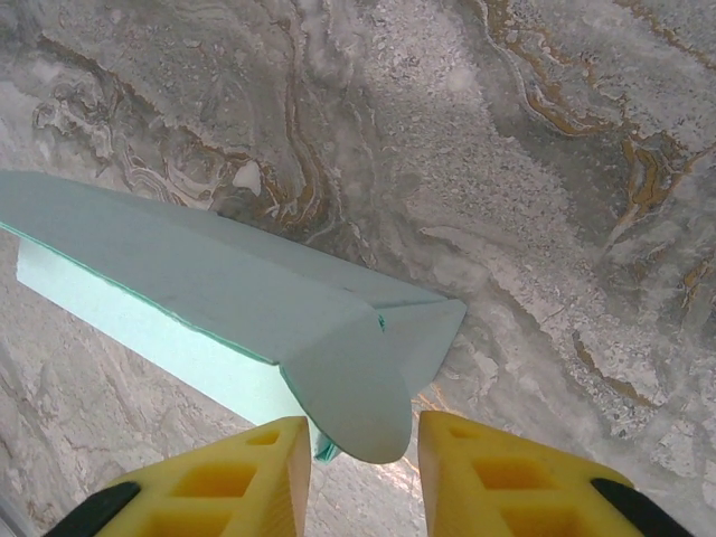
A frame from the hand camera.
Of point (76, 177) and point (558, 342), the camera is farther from point (76, 177).
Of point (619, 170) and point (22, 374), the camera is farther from point (22, 374).
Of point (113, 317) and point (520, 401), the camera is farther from point (520, 401).
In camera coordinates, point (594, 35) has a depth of 185 millimetres.
